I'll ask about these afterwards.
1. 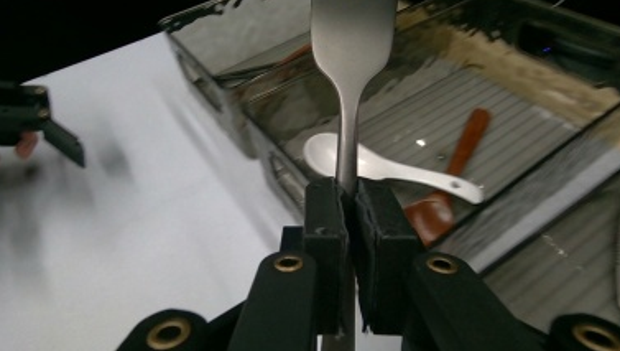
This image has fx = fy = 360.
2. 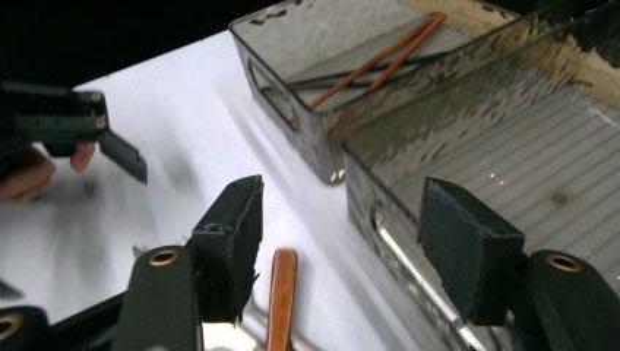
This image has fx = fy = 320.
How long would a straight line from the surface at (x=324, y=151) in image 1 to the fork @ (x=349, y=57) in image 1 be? Around 19cm
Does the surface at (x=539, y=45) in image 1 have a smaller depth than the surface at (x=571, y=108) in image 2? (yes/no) No
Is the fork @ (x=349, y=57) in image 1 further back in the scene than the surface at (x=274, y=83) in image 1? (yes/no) No
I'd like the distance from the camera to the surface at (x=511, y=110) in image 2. Around 26cm
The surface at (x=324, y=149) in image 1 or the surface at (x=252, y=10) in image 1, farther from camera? The surface at (x=252, y=10) in image 1
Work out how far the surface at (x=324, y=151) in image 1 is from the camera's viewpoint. Around 29cm
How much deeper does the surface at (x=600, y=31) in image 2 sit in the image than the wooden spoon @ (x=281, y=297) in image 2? Around 6cm
